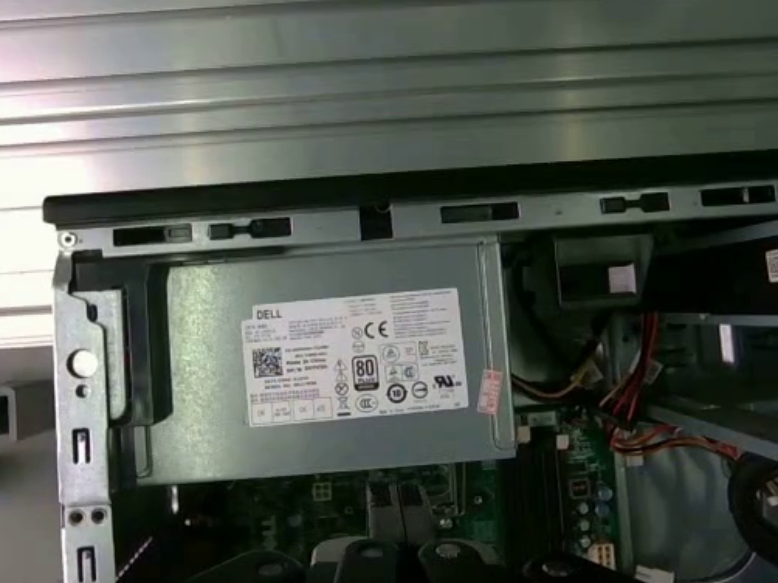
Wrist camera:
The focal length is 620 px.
| estimated width of the power-supply box | 0.08 m |
| longest extent of the power-supply box | 0.12 m |
| viewer distance to the power-supply box | 0.22 m |
